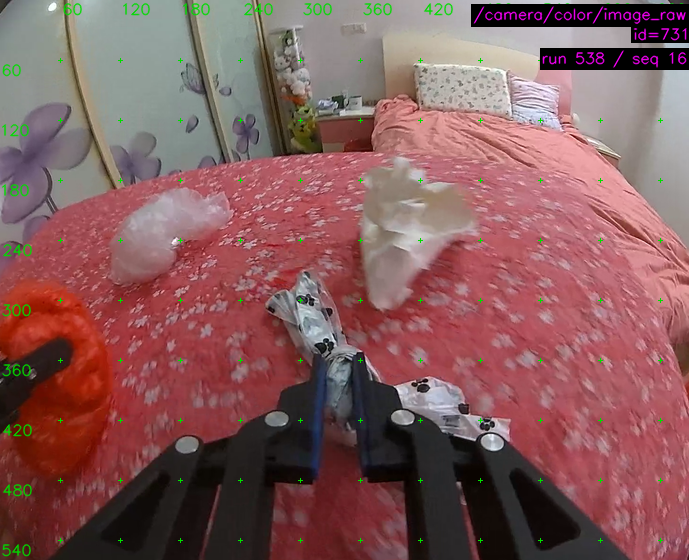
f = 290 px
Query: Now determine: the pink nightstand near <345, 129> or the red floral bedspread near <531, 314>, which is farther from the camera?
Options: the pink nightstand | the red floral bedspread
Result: the pink nightstand
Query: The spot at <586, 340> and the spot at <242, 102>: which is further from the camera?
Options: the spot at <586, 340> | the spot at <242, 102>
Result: the spot at <242, 102>
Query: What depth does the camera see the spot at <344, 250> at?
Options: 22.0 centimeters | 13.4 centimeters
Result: 22.0 centimeters
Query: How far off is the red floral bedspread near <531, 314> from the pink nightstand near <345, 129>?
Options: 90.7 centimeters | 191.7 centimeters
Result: 191.7 centimeters
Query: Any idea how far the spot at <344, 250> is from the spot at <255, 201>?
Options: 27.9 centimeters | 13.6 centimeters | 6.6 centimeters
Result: 13.6 centimeters
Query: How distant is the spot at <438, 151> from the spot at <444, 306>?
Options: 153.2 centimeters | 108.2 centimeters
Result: 108.2 centimeters
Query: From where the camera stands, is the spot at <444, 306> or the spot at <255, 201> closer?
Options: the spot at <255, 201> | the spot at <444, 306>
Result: the spot at <444, 306>
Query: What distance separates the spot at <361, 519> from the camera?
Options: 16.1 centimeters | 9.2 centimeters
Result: 9.2 centimeters
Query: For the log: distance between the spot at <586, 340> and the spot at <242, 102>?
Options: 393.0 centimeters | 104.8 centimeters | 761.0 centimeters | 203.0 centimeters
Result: 203.0 centimeters
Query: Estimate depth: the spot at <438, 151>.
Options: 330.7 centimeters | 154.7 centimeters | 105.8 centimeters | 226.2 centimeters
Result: 105.8 centimeters
